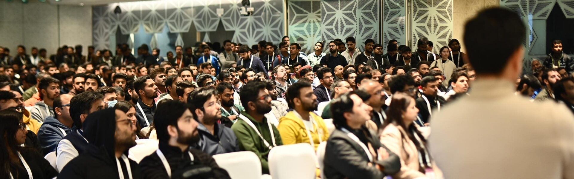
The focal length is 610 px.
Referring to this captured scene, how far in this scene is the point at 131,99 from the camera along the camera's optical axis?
7301 millimetres

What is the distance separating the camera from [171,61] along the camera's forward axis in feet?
52.6

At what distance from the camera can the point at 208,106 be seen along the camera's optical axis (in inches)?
181

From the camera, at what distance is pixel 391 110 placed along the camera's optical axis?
13.6 ft

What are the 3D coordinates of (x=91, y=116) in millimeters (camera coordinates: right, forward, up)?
(-1129, 3504, -157)

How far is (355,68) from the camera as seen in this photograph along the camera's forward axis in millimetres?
10391

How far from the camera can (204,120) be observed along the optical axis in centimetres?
453

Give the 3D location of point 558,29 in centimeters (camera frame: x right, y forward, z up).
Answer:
(537, 1195, 119)

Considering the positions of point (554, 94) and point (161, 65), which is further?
point (161, 65)

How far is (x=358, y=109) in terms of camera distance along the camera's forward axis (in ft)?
11.7

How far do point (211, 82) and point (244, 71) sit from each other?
1.30m

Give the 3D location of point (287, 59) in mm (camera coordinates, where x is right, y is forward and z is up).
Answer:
(15, 11758, 577)

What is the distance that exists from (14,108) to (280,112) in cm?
238

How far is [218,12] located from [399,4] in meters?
5.72

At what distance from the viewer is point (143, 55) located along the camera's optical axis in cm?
1638

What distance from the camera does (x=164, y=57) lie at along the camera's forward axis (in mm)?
18250

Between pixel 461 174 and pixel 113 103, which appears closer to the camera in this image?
pixel 461 174

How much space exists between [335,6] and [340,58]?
2847 millimetres

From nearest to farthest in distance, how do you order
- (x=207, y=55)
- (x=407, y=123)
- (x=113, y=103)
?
(x=407, y=123) < (x=113, y=103) < (x=207, y=55)

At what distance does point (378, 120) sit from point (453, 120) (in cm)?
365

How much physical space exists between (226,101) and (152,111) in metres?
0.95

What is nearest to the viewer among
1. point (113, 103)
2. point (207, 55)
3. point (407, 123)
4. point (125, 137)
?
point (125, 137)
